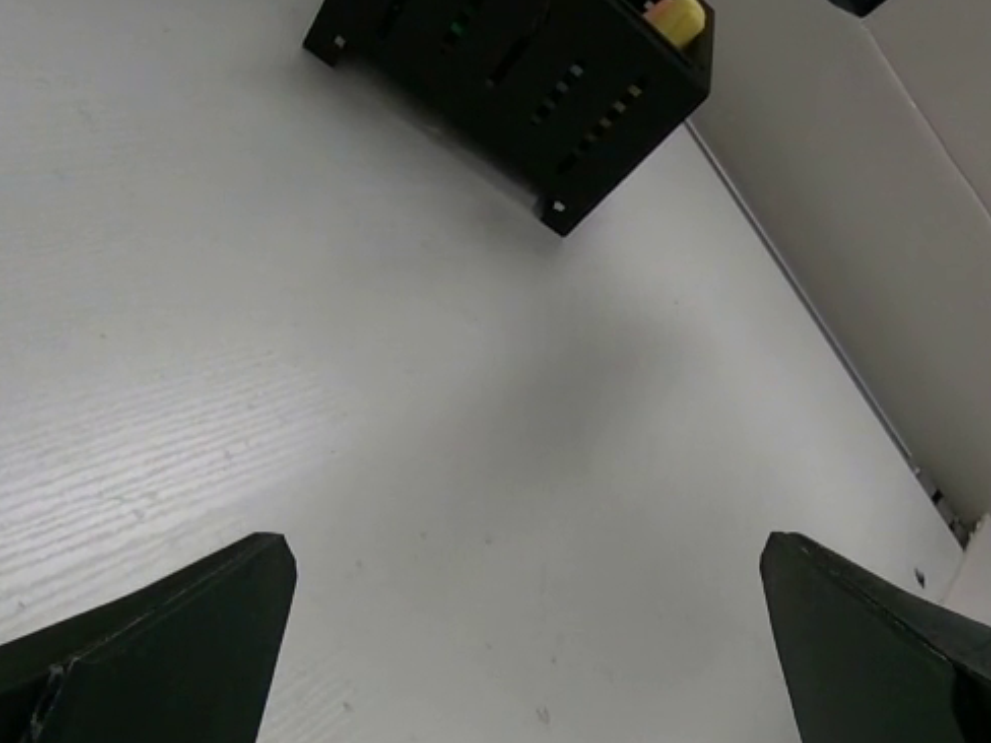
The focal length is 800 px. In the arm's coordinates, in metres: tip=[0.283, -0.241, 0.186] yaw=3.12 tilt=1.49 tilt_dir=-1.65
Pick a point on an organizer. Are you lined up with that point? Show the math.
Organizer: pixel (508, 45)
Spot straight below the gripper: (235, 740)
Error right in the image ≈ 0.042 m
Error up in the image ≈ 0.347 m
Image right, in the arm's axes = (cos(yaw), sin(yaw)) = (cos(3.12), sin(3.12)) = (-1.000, 0.022)
Image up, in the arm's axes = (-sin(yaw), cos(yaw)) = (-0.022, -1.000)
Move = error right * image right + error up * image up = 0.042 * (-1.000, 0.022) + 0.347 * (-0.022, -1.000) = (-0.050, -0.346) m
Goal = tip + move = (0.283, -0.241) + (-0.050, -0.346) = (0.233, -0.587) m
Length of the move = sqrt((-0.050)^2 + (-0.346)^2) = 0.350 m
Lined up (within 0.02 m)? 0.350 >= 0.02, so no
